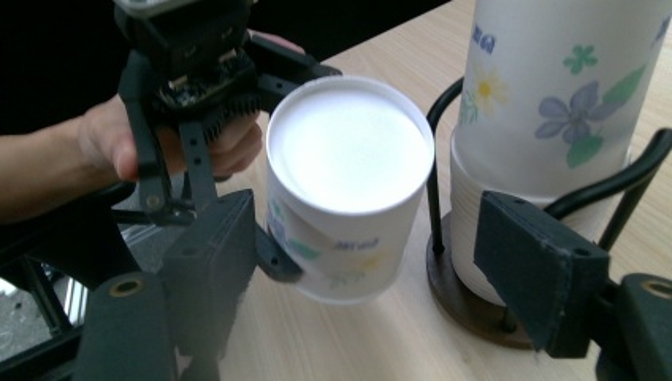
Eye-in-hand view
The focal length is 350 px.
Does the spot at x=167, y=38 lie beyond 190 mm of the camera?
Options: Yes | No
Answer: No
Checking: how far is the spot at x=206, y=97 from my camera right now?
Options: 161 mm | 113 mm
Answer: 161 mm
Along the viewing direction, how far away is the spot at x=229, y=89?
Options: 168 mm | 343 mm | 82 mm
Answer: 168 mm
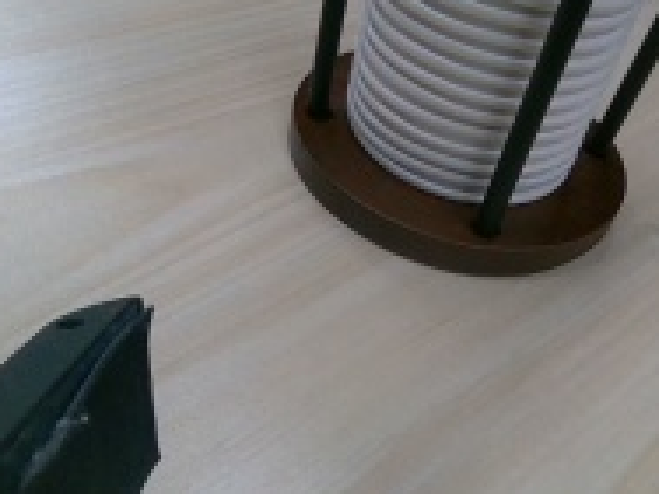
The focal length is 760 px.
Does the spot at x=261, y=92 lie beyond 130 mm of the camera?
Options: Yes | No
Answer: Yes
Checking: how far is the spot at x=401, y=443 from my camera right now?
Options: 321 mm | 167 mm
Answer: 167 mm
Along the viewing direction, how far away is the spot at x=180, y=40?
Options: 1853 mm | 515 mm | 977 mm | 271 mm
Answer: 271 mm
